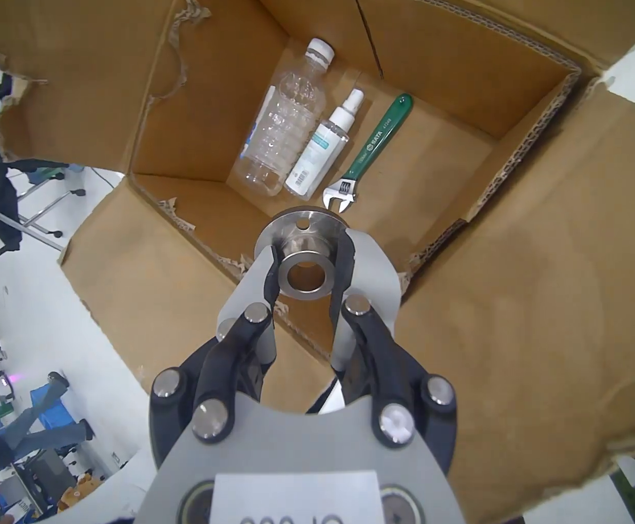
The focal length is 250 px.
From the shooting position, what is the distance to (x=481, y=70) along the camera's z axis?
0.495 ft

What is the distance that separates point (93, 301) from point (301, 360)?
0.213 meters

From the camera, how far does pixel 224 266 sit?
22.0 cm

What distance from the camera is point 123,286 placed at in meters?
0.223

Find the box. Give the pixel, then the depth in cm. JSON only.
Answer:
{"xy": [504, 93], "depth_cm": 16.0}

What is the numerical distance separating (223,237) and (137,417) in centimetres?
236.6

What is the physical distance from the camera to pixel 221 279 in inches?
8.37

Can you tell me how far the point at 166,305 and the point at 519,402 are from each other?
259 mm

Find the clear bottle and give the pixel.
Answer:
[282,129]

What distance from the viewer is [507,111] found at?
0.177 metres

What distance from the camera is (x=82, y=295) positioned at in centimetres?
23.3

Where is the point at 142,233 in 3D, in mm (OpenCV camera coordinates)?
(-170, -27, 230)

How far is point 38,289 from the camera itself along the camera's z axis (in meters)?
2.100

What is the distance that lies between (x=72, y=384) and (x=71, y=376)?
78mm

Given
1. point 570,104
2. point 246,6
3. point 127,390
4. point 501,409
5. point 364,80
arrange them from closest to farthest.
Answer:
point 570,104 → point 501,409 → point 246,6 → point 364,80 → point 127,390

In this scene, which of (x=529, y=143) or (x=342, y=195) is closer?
(x=529, y=143)

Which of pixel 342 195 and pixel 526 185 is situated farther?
pixel 342 195

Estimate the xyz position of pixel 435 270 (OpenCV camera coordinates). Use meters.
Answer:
(0.069, 0.005, 0.148)

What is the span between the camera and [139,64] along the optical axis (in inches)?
7.35
